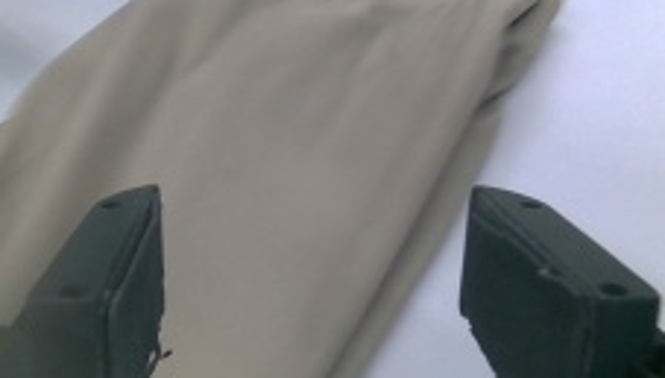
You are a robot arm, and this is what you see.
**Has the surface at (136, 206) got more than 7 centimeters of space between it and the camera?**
yes

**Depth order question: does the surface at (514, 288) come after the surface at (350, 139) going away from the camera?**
no

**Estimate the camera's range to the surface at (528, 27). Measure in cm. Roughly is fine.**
Roughly 22 centimeters.

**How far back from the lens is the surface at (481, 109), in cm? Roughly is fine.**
It's 21 centimeters away.

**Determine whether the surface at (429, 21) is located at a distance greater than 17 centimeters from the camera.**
yes

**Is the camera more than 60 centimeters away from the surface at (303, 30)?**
no

